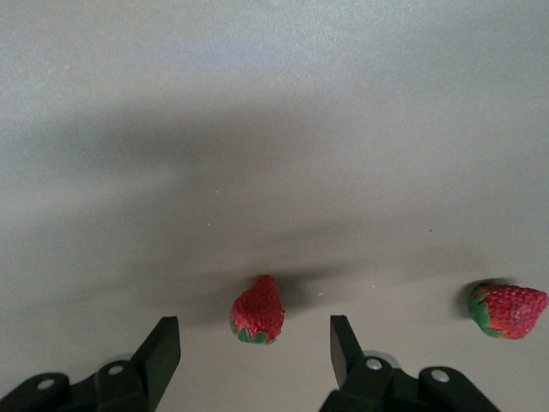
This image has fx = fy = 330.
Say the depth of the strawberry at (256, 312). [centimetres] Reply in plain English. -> Around 17.6 cm.
